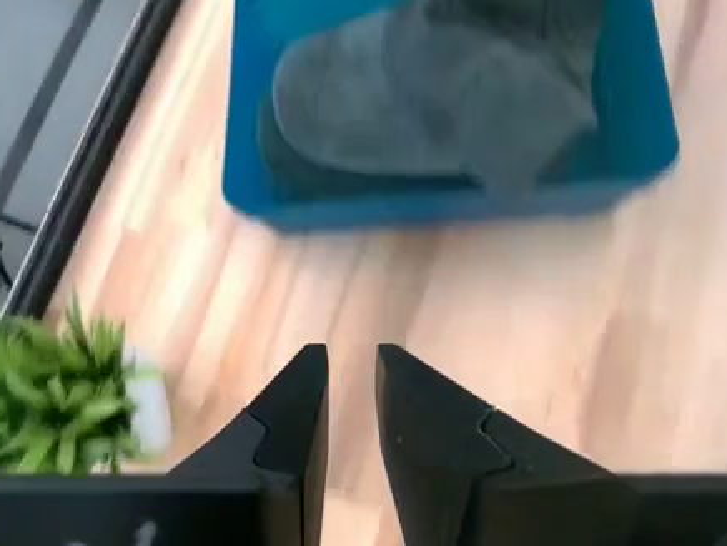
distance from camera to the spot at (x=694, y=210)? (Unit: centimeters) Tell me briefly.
About 36.9 centimeters.
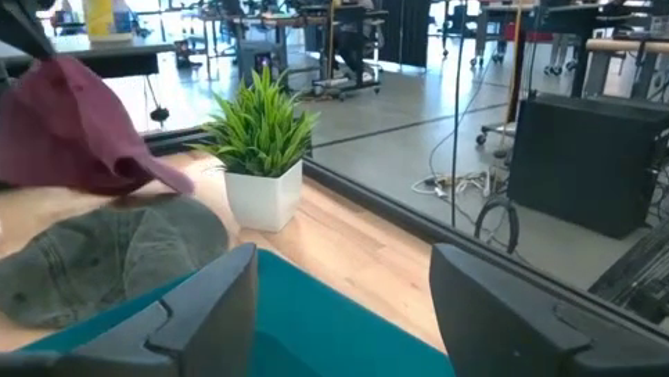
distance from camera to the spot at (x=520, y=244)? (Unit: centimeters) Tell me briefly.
About 209.4 centimeters.
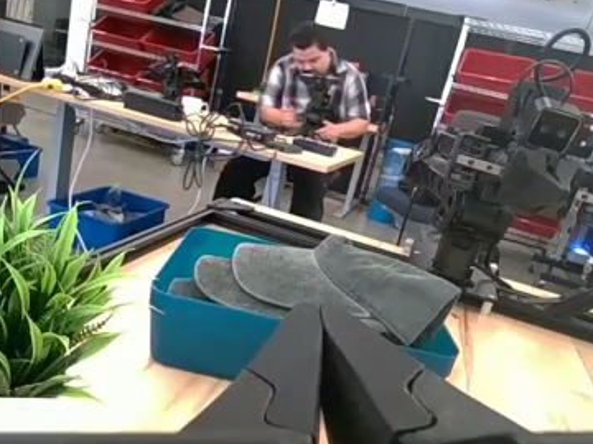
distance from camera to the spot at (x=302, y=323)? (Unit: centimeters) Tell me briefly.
About 9.4 centimeters.
